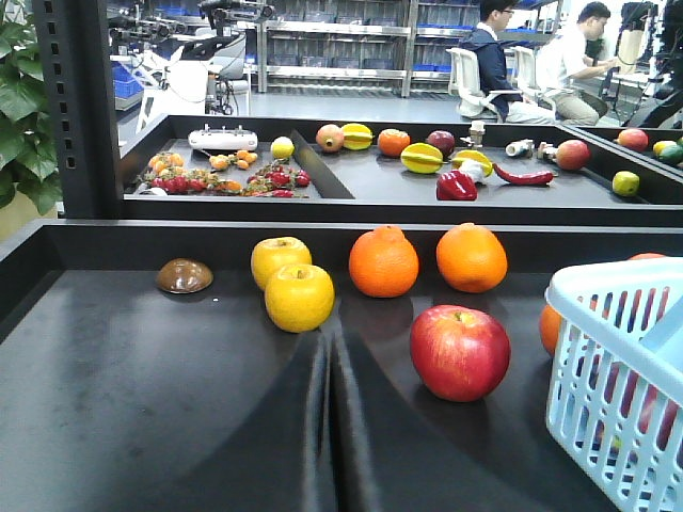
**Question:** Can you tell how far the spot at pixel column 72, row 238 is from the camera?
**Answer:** about 73.2 cm

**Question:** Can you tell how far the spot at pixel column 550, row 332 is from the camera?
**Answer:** about 57.3 cm

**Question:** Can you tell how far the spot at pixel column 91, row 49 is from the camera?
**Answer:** about 71.3 cm

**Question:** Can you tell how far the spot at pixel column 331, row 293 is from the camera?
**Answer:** about 63.0 cm

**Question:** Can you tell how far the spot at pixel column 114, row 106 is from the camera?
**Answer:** about 78.3 cm

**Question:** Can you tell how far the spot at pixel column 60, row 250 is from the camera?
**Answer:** about 73.4 cm

